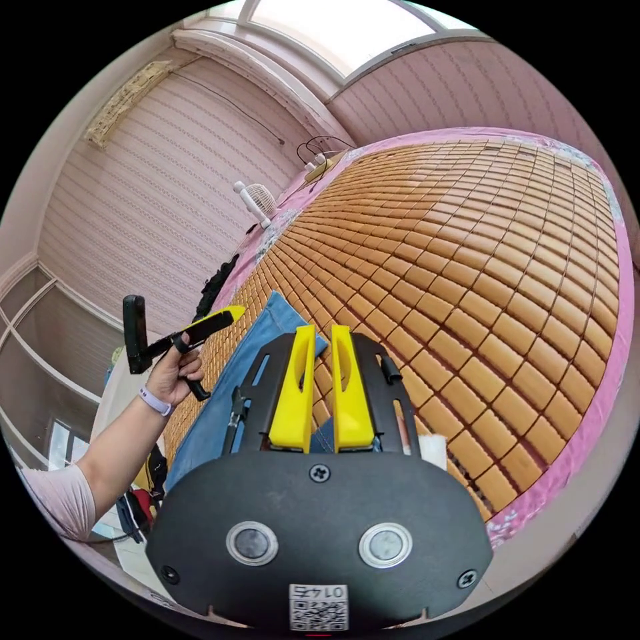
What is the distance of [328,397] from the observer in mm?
235

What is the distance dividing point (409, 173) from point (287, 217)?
69.0 cm

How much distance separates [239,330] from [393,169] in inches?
26.42

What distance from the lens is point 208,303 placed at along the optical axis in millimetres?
1207

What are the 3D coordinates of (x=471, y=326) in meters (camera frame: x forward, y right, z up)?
(0.152, 0.151, 0.000)

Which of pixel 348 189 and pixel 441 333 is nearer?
pixel 441 333

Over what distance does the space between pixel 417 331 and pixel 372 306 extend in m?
0.08

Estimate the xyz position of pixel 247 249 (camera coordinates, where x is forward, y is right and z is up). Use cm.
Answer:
(115.8, -49.7, 52.2)

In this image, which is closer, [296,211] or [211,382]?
[211,382]

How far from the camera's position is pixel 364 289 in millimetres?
275

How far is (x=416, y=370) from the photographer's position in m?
0.18

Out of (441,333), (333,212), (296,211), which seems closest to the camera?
(441,333)

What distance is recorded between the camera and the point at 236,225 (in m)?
1.65

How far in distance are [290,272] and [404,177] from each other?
0.39 meters

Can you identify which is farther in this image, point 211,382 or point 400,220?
point 211,382

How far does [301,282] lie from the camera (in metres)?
0.43

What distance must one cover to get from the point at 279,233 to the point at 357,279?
650 mm

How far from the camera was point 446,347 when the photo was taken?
16.4 cm

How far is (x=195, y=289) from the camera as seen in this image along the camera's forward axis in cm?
183.3

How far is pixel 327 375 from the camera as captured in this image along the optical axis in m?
0.25

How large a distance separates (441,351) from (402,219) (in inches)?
9.71

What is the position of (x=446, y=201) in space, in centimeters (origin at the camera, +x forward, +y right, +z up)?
(22.9, 21.1, 20.9)

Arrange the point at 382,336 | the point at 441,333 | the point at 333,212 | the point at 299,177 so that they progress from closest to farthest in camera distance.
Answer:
the point at 441,333 → the point at 382,336 → the point at 333,212 → the point at 299,177
